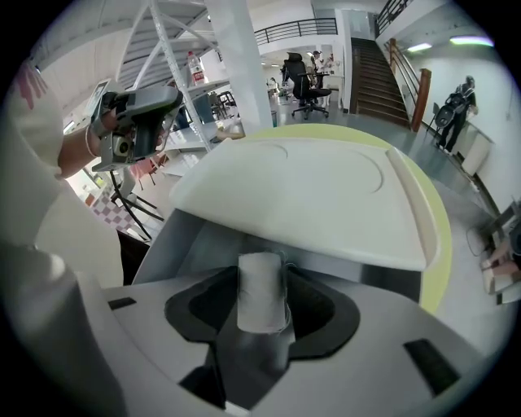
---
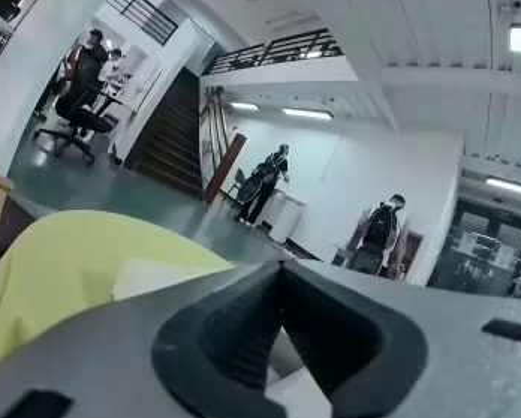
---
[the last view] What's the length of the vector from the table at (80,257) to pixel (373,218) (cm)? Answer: 256.7
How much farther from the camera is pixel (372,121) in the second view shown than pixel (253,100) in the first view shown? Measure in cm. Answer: 253.6
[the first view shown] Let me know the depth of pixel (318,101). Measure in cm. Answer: 161.0
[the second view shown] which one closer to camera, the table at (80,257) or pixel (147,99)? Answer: table at (80,257)
